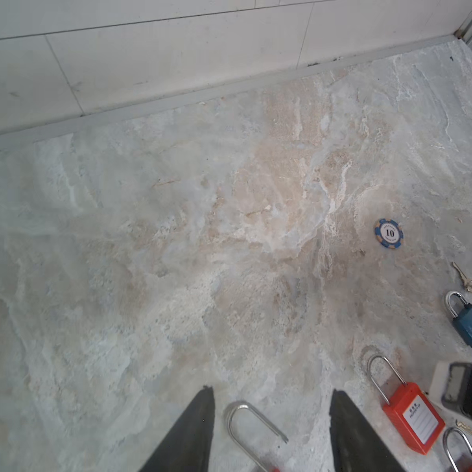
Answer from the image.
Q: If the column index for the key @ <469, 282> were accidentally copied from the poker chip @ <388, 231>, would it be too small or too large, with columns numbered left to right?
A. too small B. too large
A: A
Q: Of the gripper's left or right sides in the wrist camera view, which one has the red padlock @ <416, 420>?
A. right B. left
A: A
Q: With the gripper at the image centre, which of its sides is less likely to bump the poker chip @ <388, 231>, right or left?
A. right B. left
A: B
